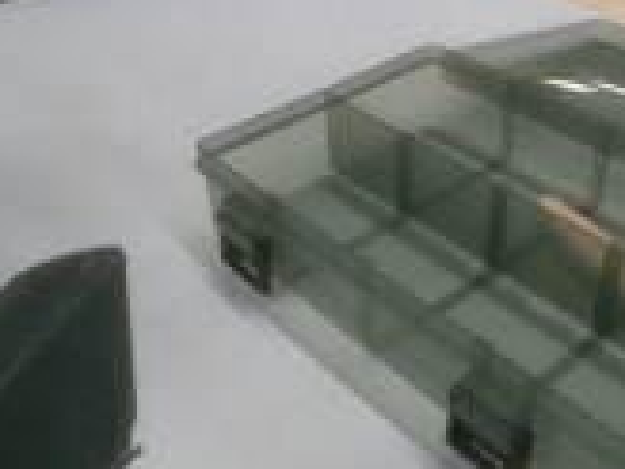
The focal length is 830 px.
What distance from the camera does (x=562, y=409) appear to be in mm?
205

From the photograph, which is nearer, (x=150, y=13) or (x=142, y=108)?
(x=142, y=108)

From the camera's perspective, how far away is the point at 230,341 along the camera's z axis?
0.948 ft

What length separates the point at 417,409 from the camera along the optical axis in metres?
0.260

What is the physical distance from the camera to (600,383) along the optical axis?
26.1 cm

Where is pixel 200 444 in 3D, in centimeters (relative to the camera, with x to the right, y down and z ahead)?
(-3.4, 6.4, 25.5)

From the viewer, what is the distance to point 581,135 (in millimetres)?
330

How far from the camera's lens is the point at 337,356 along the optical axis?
0.919ft

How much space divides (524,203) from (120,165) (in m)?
0.192

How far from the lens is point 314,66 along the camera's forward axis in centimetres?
45.5

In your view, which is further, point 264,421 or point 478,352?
point 264,421

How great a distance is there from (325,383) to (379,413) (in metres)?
0.022

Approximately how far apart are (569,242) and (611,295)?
0.87 inches

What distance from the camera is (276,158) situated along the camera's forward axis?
1.123ft

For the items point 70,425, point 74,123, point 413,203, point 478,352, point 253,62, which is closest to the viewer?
point 70,425

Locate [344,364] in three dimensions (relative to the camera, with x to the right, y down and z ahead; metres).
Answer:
(0.011, 0.043, 0.278)

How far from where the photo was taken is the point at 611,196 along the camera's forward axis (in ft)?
1.076

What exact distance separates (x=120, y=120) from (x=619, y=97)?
247mm

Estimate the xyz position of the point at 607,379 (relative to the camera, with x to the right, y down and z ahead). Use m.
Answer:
(0.096, 0.047, 0.262)

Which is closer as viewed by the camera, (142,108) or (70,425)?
(70,425)

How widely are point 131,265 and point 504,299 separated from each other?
0.470 feet

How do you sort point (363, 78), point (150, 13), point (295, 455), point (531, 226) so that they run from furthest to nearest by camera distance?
point (150, 13) → point (363, 78) → point (531, 226) → point (295, 455)

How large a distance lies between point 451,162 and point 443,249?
0.038m
